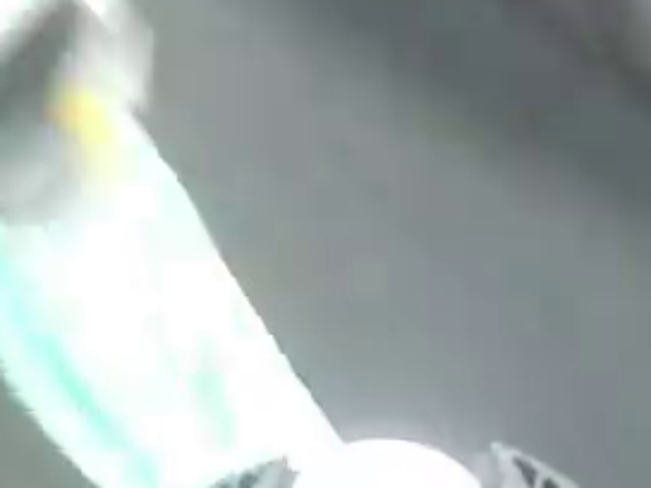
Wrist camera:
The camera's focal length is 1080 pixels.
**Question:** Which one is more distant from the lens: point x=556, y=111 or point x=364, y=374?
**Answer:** point x=556, y=111

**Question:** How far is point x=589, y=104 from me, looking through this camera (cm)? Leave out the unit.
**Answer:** 55.9

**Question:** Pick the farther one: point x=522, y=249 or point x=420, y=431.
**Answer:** point x=522, y=249

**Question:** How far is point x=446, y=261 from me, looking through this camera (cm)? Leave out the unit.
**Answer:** 47.5

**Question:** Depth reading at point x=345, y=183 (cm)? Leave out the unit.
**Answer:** 50.0

